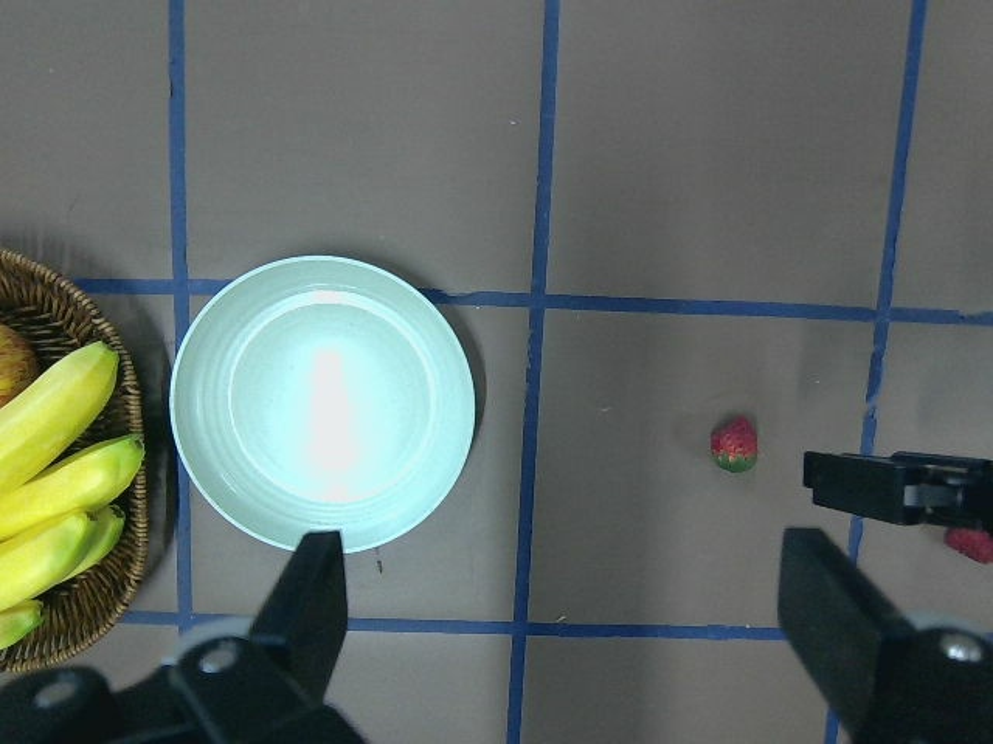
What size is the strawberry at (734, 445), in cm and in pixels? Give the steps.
True size: about 3.4 cm
Opposite edges: (724, 425), (747, 470)
Size in pixels = sqrt((747 - 724)^2 + (470 - 425)^2) = 51 px
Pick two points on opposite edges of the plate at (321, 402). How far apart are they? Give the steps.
True size: about 19.3 cm
Opposite edges: (169, 403), (474, 403)
Size in pixels = 474 - 169 = 305 px
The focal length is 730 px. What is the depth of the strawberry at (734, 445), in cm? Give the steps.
Depth = focal length * true size / size in pixels = 730 * 3.4 / 51 = 48.7 cm
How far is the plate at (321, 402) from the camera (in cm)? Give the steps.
Depth = focal length * true size / size in pixels = 730 * 19.3 / 305 = 46.2 cm
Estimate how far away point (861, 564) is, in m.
0.523
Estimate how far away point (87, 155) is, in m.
0.463
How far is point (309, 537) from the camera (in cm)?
13.9
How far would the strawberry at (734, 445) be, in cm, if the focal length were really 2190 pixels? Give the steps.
Depth = focal length * true size / size in pixels = 2190 * 3.4 / 51 = 146.0 cm
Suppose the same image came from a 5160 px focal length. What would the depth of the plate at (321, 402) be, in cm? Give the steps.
Depth = focal length * true size / size in pixels = 5160 * 19.3 / 305 = 326.5 cm
